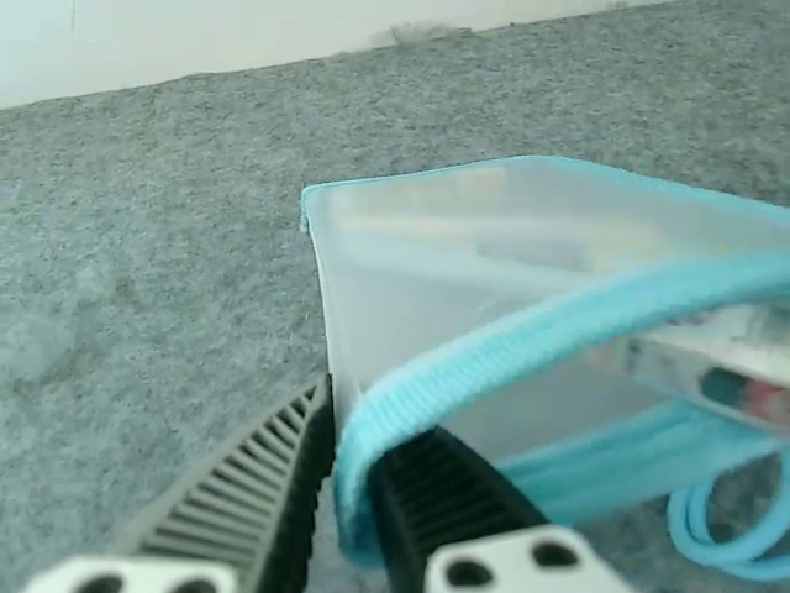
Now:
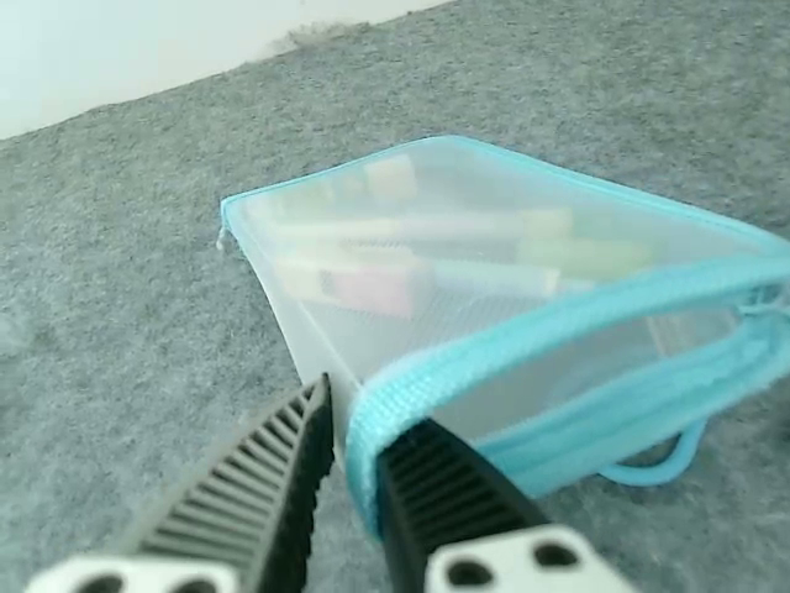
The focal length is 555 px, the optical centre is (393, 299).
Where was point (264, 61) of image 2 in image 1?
[363, 52]
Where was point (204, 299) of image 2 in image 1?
[282, 277]
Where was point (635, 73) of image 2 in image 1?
[740, 117]
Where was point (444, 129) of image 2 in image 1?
[538, 145]
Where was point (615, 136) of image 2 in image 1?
[714, 178]
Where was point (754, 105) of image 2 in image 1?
out of view
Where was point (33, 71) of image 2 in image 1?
[140, 29]
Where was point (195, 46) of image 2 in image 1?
[298, 28]
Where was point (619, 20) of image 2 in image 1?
[728, 61]
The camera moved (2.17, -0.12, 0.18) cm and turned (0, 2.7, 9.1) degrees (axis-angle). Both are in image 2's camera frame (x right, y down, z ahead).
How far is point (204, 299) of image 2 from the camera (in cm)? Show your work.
In image 1: (282, 277)
Lens distortion: small
Corrected for the turn = (282, 277) rotated by (0, -2.7, -9.1) degrees = (253, 297)
Disparity in x = 253 − 204 = 49 px
Pixels from centre = 253 − 393 = -140 px
Depth = (focal length × move right − pixels from centre × move ahead) / disparity = (555 × 2.17 − (-140) × 0.18) / 49 = (1204.35 − (-25.2)) / 49 = 1229.55 / 49 = 25.1 cm
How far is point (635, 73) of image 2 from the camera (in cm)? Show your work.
In image 1: (740, 117)
Lens distortion: small
Corrected for the turn = (740, 117) rotated by (0, -2.7, -9.1) degrees = (673, 73)
Disparity in x = 673 − 635 = 38 px
Pixels from centre = 673 − 393 = 280 px
Depth = (focal length × move right − pixels from centre × move ahead) / disparity = (555 × 2.17 − 280 × 0.18) / 38 = (1204.35 − 50.4) / 38 = 1153.95 / 38 = 30.4 cm
